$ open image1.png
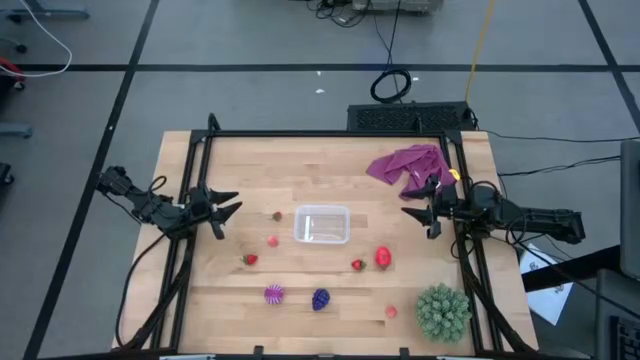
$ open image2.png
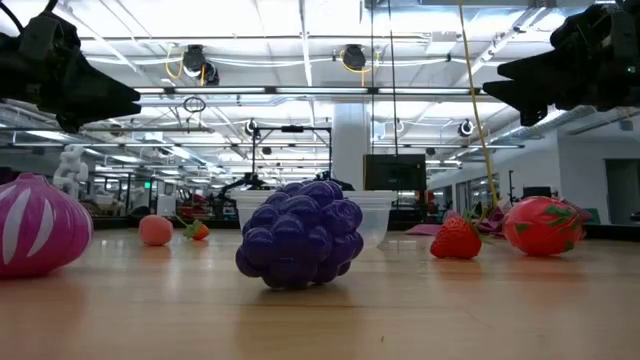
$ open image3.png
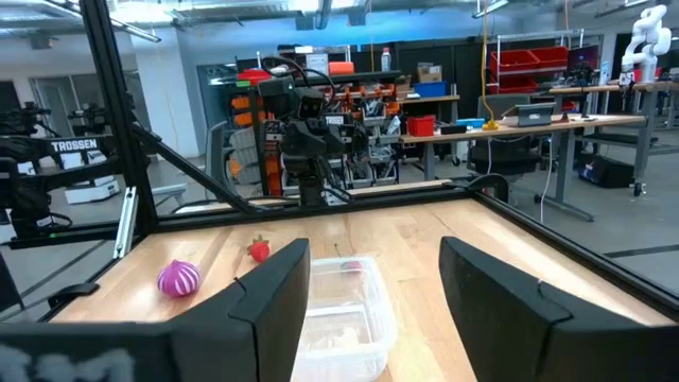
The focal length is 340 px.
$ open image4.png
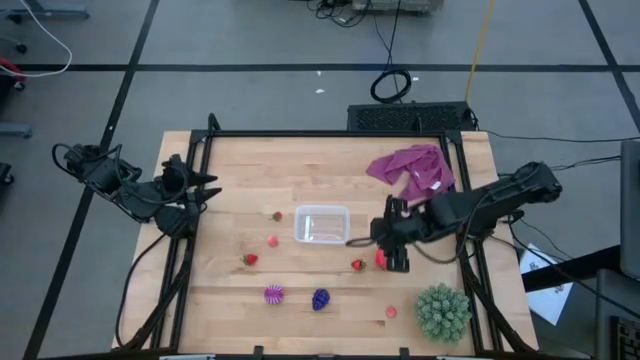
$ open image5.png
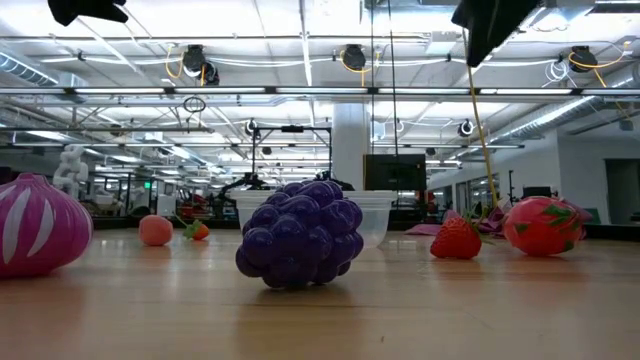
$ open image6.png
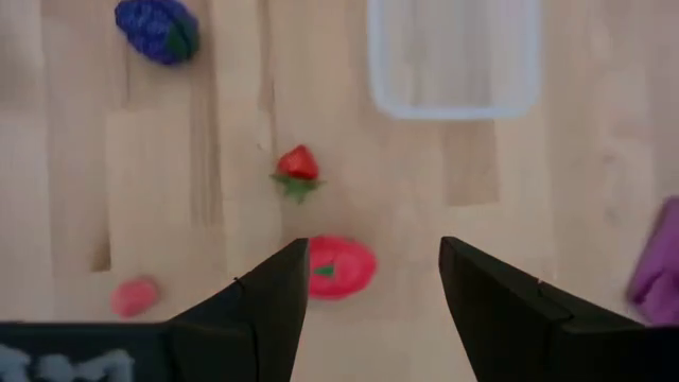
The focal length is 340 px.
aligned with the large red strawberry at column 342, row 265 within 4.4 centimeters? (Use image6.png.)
No
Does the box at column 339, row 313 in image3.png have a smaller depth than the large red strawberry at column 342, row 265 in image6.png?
No
